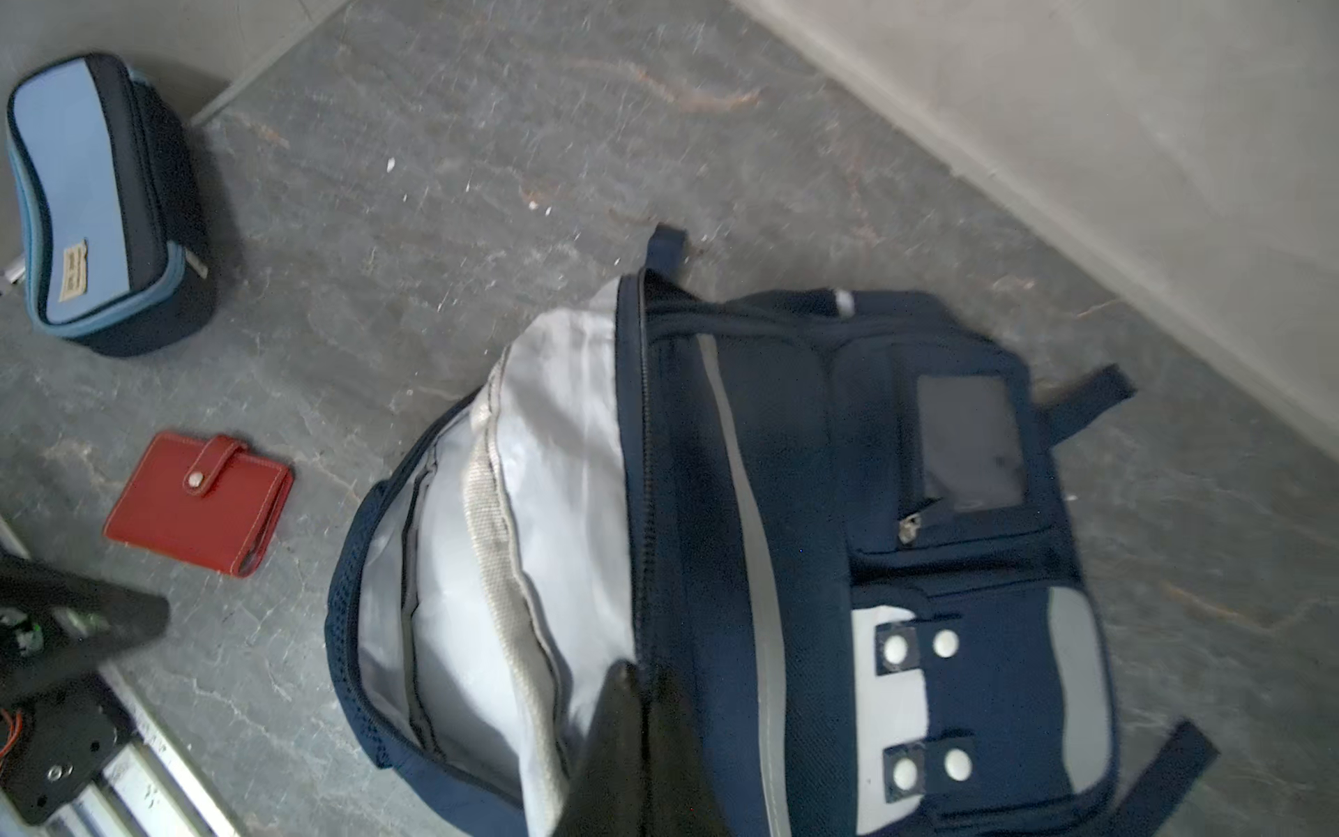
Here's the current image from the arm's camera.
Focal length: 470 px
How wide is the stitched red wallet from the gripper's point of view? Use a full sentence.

To grasp the stitched red wallet, the gripper must open about 10.7cm.

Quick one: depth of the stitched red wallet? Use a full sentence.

The stitched red wallet is at a depth of 33.3cm.

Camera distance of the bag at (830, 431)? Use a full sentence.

Along the camera's viewing axis, the bag at (830, 431) is 29.0cm out.

